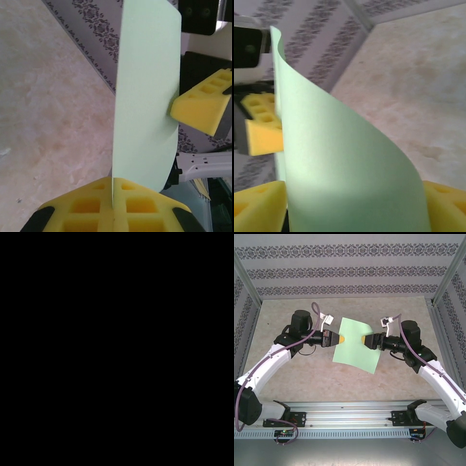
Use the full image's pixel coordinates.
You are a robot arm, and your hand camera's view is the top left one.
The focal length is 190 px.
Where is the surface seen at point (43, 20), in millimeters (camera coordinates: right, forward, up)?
(-217, 564, 285)

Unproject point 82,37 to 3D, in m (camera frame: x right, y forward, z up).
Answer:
(-0.124, 0.708, 0.295)

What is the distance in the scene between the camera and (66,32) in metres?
0.627

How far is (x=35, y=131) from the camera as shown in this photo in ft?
1.273

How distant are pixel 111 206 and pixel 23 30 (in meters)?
0.542

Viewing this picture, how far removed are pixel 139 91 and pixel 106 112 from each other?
511 millimetres

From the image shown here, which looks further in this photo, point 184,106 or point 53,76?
point 53,76

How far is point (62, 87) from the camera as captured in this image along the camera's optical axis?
505 millimetres

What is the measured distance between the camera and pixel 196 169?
445 mm

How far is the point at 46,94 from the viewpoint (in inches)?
17.77

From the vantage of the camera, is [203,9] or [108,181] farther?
[203,9]

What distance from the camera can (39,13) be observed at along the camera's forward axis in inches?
22.13

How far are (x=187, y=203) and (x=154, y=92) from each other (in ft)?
2.646

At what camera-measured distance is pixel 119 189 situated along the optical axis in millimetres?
76

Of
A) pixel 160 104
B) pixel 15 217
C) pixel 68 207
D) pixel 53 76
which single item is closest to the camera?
pixel 68 207

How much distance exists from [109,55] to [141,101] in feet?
2.157

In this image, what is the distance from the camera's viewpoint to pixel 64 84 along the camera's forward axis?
1.689ft
